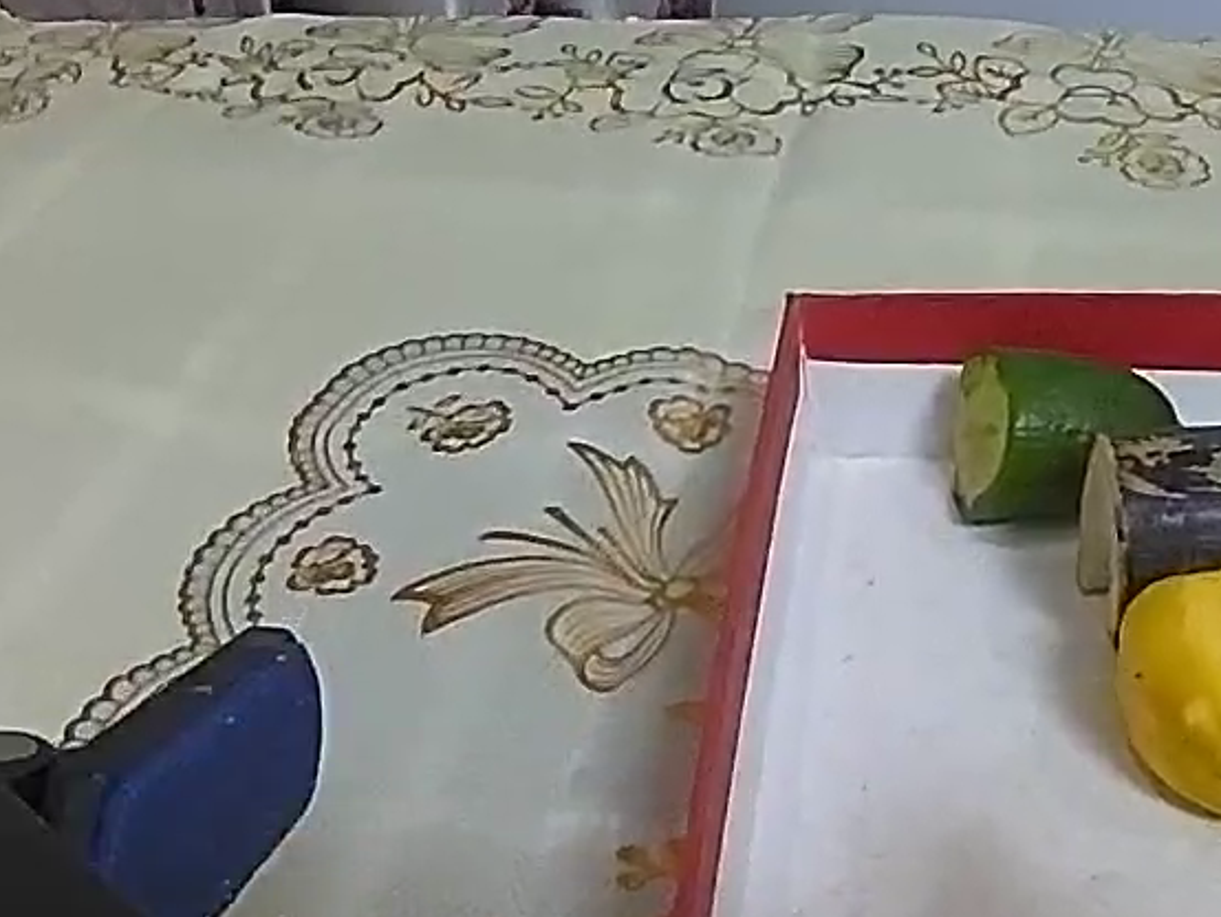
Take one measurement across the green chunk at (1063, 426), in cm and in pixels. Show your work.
Actual span ≈ 3.1 cm
Endpoints: (1063, 353), (1063, 523)
Span in the image = 523 − 353 = 170 px
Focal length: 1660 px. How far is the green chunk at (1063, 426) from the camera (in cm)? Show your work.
Depth = focal length × actual span ÷ span in the image = 1660 × 3.1 ÷ 170 = 30.3 cm
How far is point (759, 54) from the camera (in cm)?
53.4
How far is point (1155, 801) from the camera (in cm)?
23.3
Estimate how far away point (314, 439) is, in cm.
33.1
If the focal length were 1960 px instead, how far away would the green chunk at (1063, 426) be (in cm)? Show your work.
Depth = focal length × actual span ÷ span in the image = 1960 × 3.1 ÷ 170 = 35.7 cm
